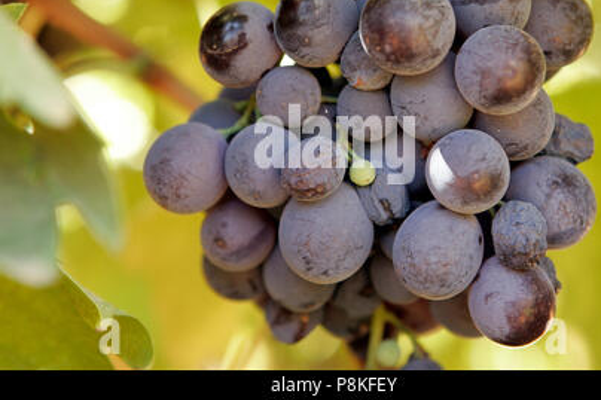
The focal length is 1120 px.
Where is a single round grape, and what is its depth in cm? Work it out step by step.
Position in the image: (438, 252)
Edges: (424, 298), (450, 211)
Size in pixels = √((450 - 424)² + (298 - 211)²) = 91 px
Real size ≈ 1.6 cm
Distance from the camera = focal length · real size / size in pixels = 1120 · 1.6 / 91 = 19.7 cm
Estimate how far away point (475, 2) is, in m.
0.203
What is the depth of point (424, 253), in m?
0.199
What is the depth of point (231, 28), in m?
0.211
